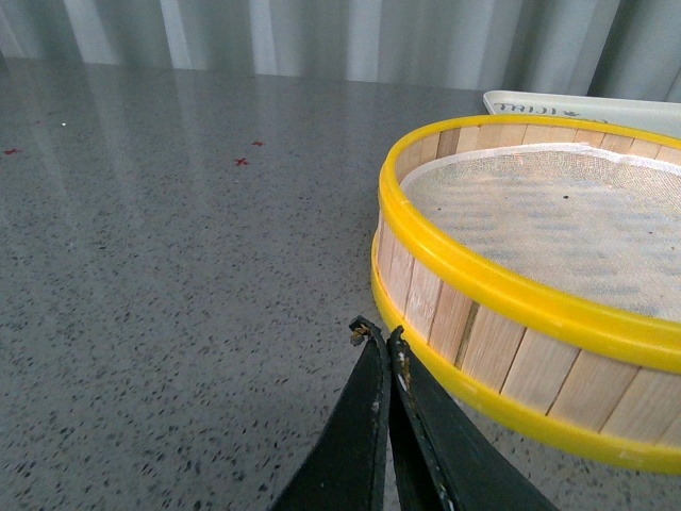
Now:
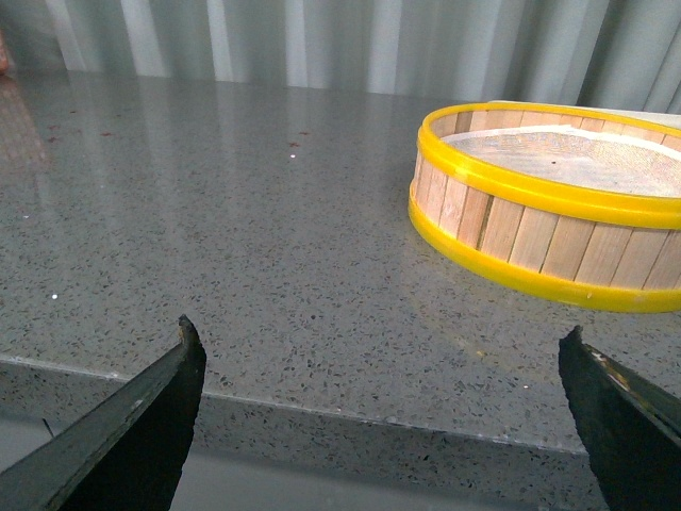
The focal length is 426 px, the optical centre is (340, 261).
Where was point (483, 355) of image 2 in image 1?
out of view
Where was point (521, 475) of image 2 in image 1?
out of view
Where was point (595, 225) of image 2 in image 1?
[639, 369]
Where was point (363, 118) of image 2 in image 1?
[336, 118]
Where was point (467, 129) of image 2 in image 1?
[453, 150]
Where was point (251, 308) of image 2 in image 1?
[104, 487]
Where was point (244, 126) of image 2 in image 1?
[188, 133]
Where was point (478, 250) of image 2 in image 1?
[456, 367]
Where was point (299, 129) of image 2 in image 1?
[255, 136]
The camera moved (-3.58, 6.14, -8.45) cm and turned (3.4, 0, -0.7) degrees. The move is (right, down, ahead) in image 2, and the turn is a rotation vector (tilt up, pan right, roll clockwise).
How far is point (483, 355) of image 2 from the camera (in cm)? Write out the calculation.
In image 1: out of view, so can't triangulate
Depth by eye ≈ 20.3 cm
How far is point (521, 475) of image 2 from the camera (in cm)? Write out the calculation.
In image 1: out of view, so can't triangulate
Depth by eye ≈ 17.0 cm
